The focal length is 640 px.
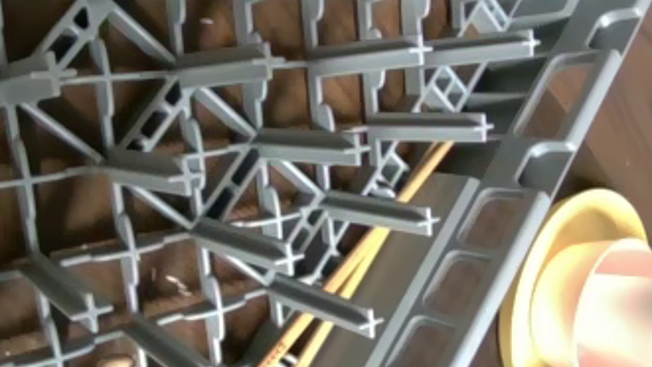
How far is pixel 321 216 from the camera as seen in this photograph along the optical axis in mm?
342

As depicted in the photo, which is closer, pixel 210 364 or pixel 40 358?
pixel 40 358

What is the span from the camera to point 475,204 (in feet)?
1.126

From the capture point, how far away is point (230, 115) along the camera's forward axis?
308 mm

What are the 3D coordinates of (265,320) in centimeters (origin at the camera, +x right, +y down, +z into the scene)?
(-3.2, 7.3, 33.9)

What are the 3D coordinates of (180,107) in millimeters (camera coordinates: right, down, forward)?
(-66, -34, 291)

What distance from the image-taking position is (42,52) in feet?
0.839

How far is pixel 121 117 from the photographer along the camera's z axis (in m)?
0.284

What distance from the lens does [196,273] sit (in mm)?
312

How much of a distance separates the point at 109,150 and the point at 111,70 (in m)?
0.036

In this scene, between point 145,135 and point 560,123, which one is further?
point 560,123

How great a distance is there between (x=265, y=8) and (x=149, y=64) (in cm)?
7.1

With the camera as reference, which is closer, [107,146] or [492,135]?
[107,146]

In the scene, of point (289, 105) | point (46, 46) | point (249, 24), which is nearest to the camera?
point (46, 46)

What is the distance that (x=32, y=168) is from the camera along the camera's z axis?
264 mm

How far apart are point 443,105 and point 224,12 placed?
14.8cm

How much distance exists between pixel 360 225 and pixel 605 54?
163 mm

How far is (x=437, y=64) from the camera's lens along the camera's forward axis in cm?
36.3

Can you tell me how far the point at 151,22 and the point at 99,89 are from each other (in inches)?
1.58

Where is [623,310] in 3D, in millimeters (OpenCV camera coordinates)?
(200, 86, 431)

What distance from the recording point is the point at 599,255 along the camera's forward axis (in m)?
0.441

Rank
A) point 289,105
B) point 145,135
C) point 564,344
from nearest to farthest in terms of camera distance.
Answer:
point 145,135, point 289,105, point 564,344

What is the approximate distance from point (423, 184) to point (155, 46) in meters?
0.168
